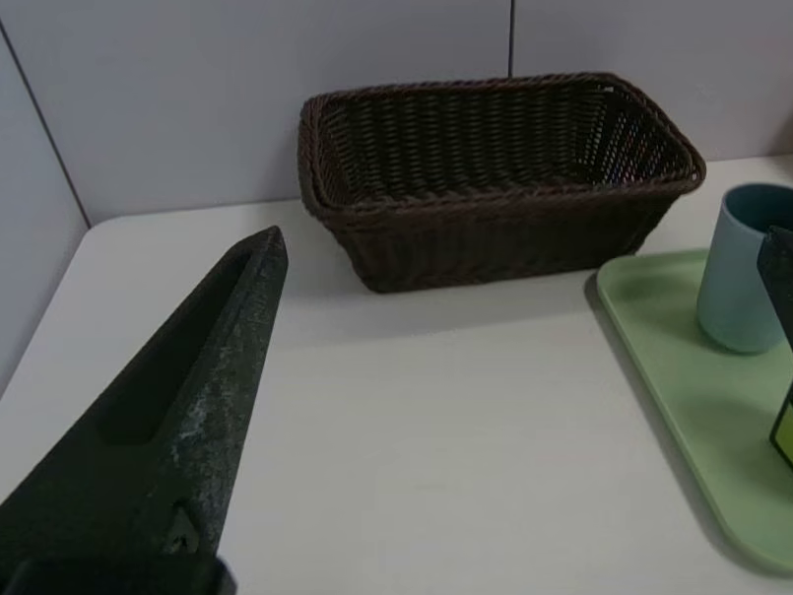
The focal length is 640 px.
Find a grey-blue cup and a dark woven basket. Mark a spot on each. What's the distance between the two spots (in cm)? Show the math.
Grey-blue cup: at (737, 318), depth ~ 42.5 cm
Dark woven basket: at (500, 178), depth ~ 60.7 cm
Difference across the image ~ 18.9 cm
Depth difference = 60.7 - 42.5 = 18.2 cm
Straight-line distance = sqrt(difference across the image**2 + depth difference**2) = sqrt(18.9**2 + 18.2**2) = 26.2 cm
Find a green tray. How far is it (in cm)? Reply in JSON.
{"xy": [715, 387], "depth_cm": 42.1}
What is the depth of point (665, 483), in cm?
37.0
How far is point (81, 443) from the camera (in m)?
0.071
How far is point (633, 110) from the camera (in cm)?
54.7
